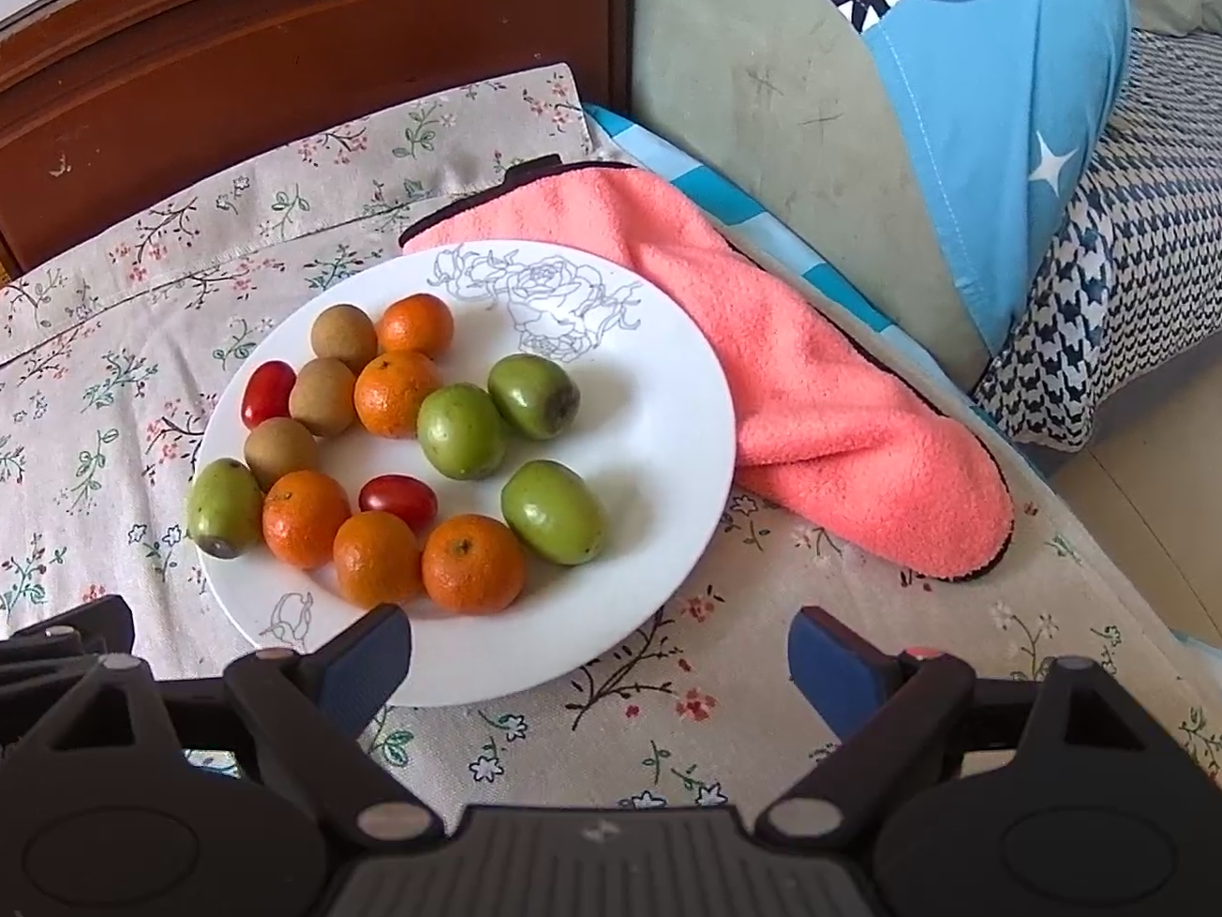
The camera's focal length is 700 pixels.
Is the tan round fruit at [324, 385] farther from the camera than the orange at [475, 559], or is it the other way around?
the tan round fruit
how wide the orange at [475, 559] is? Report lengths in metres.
That'd be about 0.031 m.
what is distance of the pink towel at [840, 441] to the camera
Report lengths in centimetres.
Roughly 22.6 cm.
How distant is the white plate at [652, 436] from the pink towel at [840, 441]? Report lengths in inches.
About 2.6 in, straight-line.
